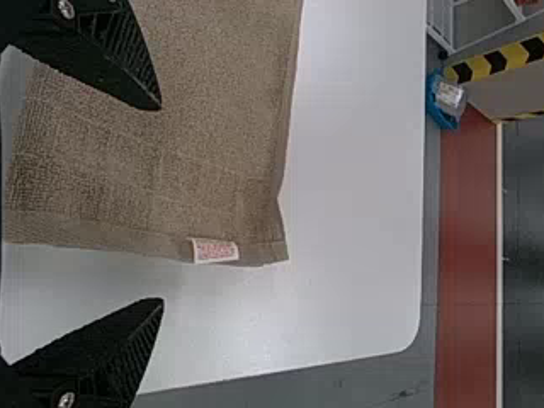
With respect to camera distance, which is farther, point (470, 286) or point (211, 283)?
point (470, 286)

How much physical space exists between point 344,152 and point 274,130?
0.09m

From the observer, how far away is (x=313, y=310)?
1.049 feet

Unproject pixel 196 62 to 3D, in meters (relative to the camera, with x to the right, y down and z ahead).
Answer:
(-0.053, -0.101, 0.269)

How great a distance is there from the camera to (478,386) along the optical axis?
2.20 m

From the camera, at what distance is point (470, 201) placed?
2301mm

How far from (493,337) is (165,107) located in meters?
2.83

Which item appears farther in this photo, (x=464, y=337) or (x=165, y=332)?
(x=464, y=337)

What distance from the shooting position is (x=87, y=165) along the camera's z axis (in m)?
0.22

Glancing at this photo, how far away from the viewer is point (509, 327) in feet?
8.32

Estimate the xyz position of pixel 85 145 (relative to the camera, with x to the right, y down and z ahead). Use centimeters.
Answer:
(-10.4, -3.3, 21.9)

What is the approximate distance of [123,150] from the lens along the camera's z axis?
23.3 centimetres

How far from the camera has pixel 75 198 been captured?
0.704ft

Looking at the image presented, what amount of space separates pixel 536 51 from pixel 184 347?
225.7 centimetres

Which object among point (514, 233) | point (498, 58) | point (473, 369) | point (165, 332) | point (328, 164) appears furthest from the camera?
point (514, 233)

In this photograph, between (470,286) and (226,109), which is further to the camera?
(470,286)

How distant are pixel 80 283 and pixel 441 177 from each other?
218.5 cm

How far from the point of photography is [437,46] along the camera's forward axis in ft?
6.99

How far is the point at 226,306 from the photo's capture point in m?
0.27

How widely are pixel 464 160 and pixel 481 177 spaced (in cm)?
26.9

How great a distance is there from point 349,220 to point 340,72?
14.9 cm

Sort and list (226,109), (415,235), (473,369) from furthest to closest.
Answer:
(473,369) > (415,235) > (226,109)

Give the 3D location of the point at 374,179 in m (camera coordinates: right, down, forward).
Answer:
(0.110, -0.026, 0.385)
